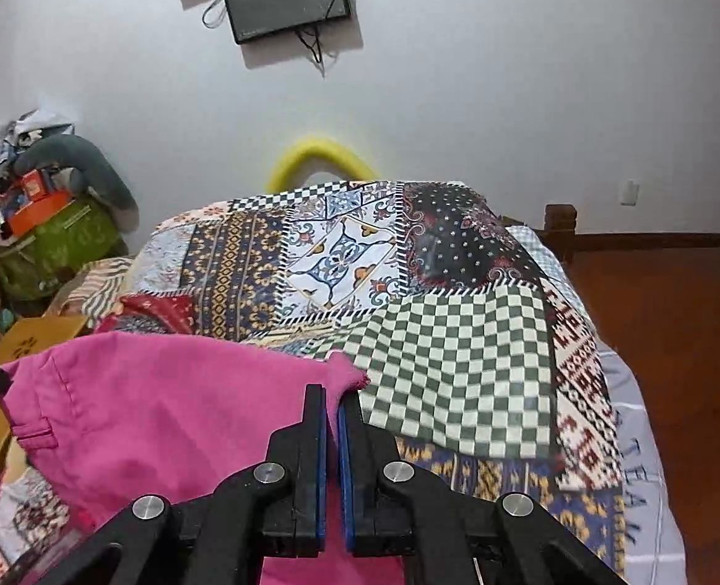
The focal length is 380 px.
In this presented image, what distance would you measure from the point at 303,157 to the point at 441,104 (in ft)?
1.750

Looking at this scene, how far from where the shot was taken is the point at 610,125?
1.134 m

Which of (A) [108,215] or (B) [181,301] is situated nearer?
(B) [181,301]

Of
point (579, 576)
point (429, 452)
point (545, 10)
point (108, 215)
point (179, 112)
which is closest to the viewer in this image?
point (579, 576)

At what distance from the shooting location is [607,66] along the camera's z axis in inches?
39.31

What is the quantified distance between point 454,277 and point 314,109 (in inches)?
40.18

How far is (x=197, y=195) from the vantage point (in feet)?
4.807

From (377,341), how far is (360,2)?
116.6 cm

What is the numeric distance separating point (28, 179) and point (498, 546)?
173.8cm

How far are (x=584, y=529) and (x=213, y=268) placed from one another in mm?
636

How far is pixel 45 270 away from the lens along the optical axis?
116.3 centimetres

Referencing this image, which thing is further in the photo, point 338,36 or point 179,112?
point 179,112

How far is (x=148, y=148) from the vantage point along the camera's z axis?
133.8cm

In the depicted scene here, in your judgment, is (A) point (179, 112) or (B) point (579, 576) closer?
(B) point (579, 576)

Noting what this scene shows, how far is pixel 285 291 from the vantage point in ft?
1.912

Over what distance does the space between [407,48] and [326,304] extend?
1.025m

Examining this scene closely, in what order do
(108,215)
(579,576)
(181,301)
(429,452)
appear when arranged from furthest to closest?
(108,215) > (181,301) > (429,452) > (579,576)

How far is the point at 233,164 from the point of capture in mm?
1381

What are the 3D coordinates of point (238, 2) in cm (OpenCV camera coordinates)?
(-37.0, -95.8, 93.9)

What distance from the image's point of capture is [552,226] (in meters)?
0.739

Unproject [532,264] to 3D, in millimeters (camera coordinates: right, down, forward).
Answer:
(222, -37, 456)

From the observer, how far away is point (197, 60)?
1129 millimetres

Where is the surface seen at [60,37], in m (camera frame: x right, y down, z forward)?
(-1.268, -1.153, 0.996)
